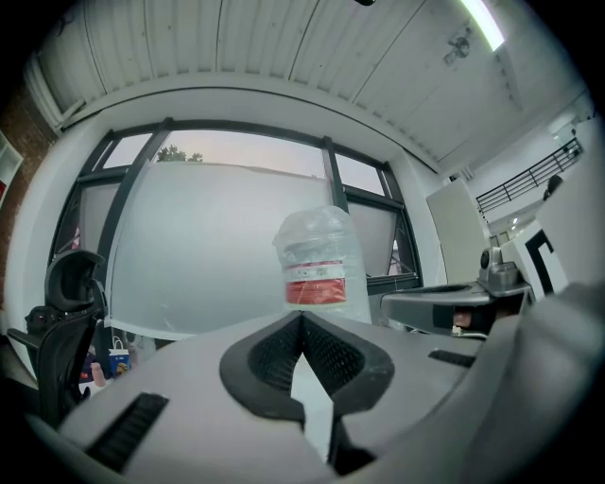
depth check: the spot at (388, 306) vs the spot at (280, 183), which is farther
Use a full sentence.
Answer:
Of the pair the spot at (388, 306) and the spot at (280, 183), the one farther out is the spot at (280, 183).
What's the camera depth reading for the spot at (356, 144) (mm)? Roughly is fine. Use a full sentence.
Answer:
The spot at (356, 144) lies at roughly 1430 millimetres from the camera.
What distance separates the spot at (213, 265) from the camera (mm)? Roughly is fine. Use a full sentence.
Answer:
The distance between the camera and the spot at (213, 265) comes out to 767 millimetres.
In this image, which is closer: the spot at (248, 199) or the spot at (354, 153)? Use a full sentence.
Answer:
Checking the spot at (248, 199) against the spot at (354, 153), the one with less depth is the spot at (248, 199).
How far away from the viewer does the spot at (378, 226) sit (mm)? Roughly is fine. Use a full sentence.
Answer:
The spot at (378, 226) lies at roughly 1349 millimetres from the camera.
